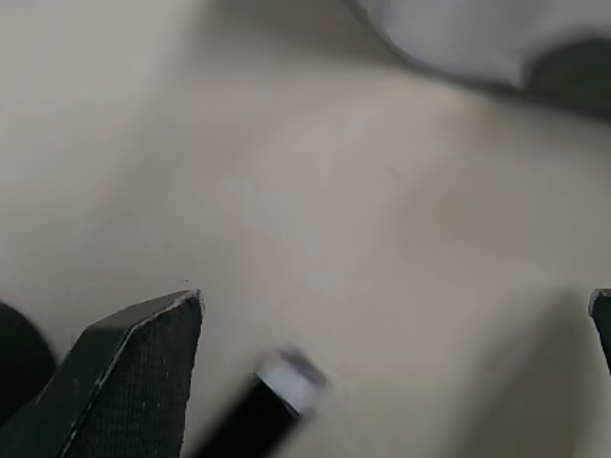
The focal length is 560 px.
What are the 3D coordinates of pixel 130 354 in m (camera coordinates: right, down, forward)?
(-0.023, 0.017, 0.074)

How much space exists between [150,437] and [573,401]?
0.076 metres

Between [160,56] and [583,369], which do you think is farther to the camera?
[160,56]

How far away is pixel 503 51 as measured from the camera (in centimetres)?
11.5

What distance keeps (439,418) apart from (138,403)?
60 millimetres

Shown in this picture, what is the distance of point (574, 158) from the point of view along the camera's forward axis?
10.9 cm

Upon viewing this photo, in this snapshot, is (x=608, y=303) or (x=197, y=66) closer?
(x=608, y=303)

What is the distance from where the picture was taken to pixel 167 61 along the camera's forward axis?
0.142m

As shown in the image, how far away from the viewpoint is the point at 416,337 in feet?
0.367

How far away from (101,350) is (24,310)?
0.087 metres

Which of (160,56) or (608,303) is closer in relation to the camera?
(608,303)

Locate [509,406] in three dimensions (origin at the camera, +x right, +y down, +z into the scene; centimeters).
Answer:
(3.9, 3.4, 10.4)

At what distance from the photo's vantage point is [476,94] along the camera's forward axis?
118 millimetres

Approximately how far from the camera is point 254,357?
0.395 feet

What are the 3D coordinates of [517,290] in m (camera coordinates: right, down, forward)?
(0.042, 0.012, 0.107)

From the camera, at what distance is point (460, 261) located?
0.367 feet

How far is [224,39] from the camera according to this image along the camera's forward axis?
0.138 m

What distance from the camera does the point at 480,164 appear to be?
0.376ft

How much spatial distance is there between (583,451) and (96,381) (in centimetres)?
8.5

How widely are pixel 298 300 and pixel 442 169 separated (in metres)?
0.041

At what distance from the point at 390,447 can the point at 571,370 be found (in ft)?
0.125
